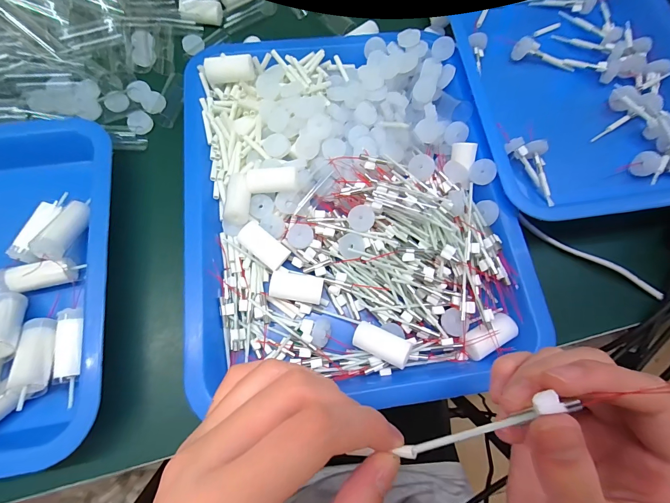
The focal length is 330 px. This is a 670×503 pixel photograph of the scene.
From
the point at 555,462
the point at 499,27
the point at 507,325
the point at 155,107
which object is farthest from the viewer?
the point at 499,27

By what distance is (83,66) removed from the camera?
1.041 ft

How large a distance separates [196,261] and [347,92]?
0.201 metres

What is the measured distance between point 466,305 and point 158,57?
0.375m

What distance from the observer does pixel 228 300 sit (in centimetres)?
25.3

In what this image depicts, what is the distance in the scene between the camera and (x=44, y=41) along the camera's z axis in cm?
29.8

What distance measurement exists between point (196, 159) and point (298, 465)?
24.6 cm

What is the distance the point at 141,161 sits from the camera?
300mm

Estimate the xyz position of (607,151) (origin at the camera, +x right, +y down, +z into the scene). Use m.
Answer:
(0.250, -0.092, 0.298)

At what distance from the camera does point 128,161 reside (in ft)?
0.961

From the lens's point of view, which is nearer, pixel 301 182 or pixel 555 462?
pixel 555 462

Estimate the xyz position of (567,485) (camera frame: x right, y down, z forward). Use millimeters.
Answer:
(77, 78, 108)

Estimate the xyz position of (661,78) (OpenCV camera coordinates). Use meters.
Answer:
(0.311, -0.165, 0.310)

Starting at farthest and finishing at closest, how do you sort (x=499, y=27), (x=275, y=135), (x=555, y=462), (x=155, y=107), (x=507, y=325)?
(x=499, y=27), (x=155, y=107), (x=275, y=135), (x=507, y=325), (x=555, y=462)

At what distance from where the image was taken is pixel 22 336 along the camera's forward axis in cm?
22.7

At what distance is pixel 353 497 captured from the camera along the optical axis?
115mm

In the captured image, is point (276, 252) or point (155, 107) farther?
point (155, 107)

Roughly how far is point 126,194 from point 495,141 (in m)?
0.317

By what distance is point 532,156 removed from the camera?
28.6cm

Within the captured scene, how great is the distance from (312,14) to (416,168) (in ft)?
0.795

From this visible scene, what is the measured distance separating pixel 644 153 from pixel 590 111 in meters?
0.062

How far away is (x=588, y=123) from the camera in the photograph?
30.7 centimetres
